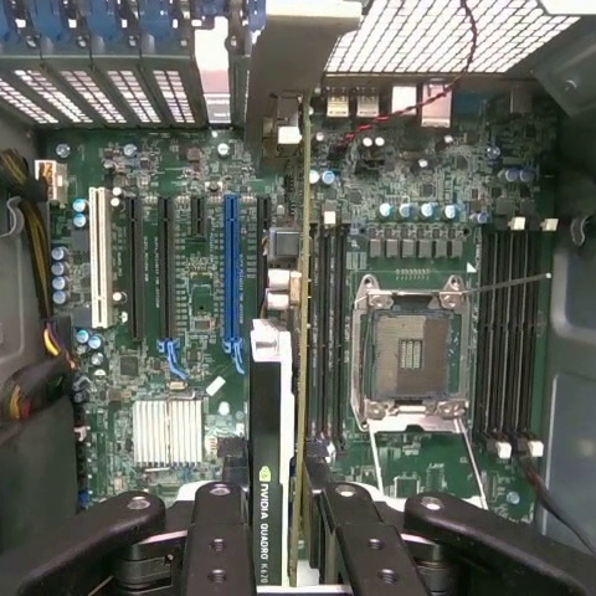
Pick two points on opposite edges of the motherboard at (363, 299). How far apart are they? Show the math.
True size ≈ 31.7 cm
Edge pixels: (53, 286), (546, 308)
Size in pixels = √((546 - 53)² + (308 - 286)²) = 493 px
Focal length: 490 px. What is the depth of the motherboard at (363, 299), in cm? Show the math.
Depth = focal length × true size / size in pixels = 490 × 31.7 / 493 = 31.5 cm
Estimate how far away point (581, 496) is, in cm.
28.8
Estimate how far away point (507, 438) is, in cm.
31.1
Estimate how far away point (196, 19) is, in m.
0.191
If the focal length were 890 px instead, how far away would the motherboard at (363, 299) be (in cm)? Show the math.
Depth = focal length × true size / size in pixels = 890 × 31.7 / 493 = 57.2 cm
